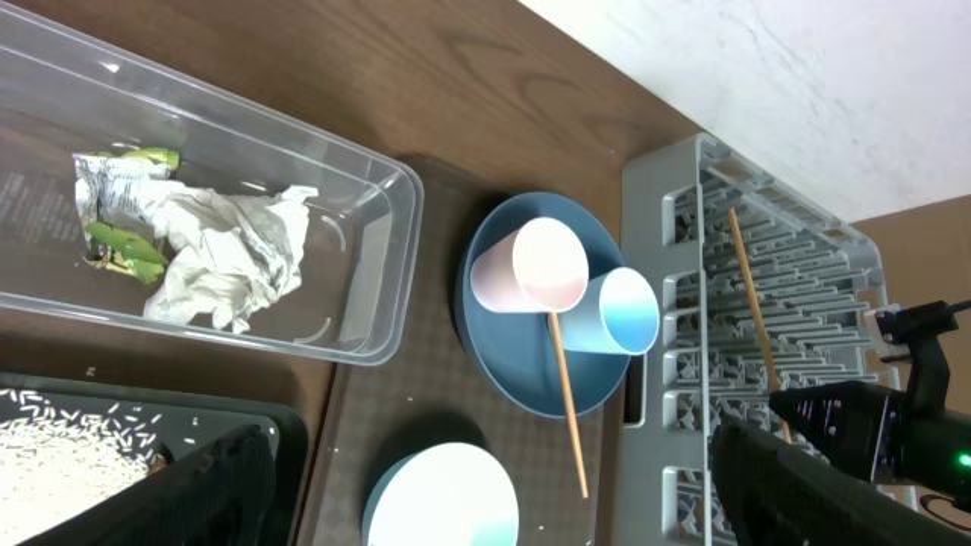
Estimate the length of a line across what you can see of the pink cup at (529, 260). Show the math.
True size ≈ 6.9 cm
Opposite edges: (529, 222), (529, 311)
Size in pixels = 311 - 222 = 89 px
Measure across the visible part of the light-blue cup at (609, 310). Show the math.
True size ≈ 6.9 cm
Opposite edges: (609, 272), (609, 352)
Size in pixels = 352 - 272 = 80 px
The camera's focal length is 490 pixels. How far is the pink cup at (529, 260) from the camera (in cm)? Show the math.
Distance from the camera = focal length * true size / size in pixels = 490 * 6.9 / 89 = 38.0 cm
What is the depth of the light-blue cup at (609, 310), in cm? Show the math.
Distance from the camera = focal length * true size / size in pixels = 490 * 6.9 / 80 = 42.3 cm
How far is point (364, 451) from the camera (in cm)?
36.8
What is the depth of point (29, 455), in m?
0.27
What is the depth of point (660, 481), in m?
0.47
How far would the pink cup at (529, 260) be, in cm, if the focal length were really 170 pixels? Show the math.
Distance from the camera = focal length * true size / size in pixels = 170 * 6.9 / 89 = 13.2 cm
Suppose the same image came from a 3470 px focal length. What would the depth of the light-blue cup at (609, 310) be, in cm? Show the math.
Distance from the camera = focal length * true size / size in pixels = 3470 * 6.9 / 80 = 299.3 cm
